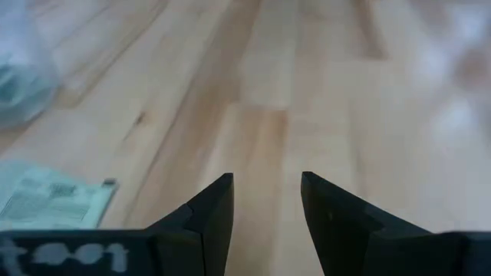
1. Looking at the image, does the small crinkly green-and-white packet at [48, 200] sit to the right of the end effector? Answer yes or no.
no
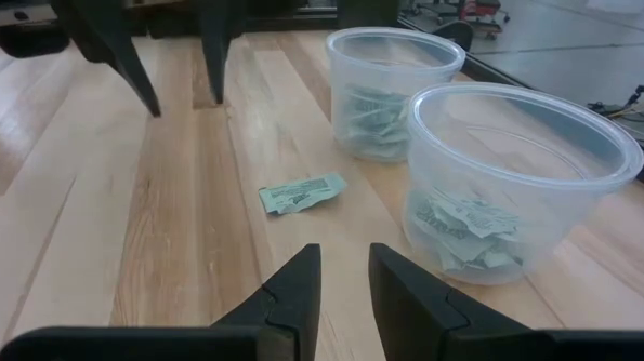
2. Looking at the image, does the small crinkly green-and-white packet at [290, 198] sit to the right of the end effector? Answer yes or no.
no
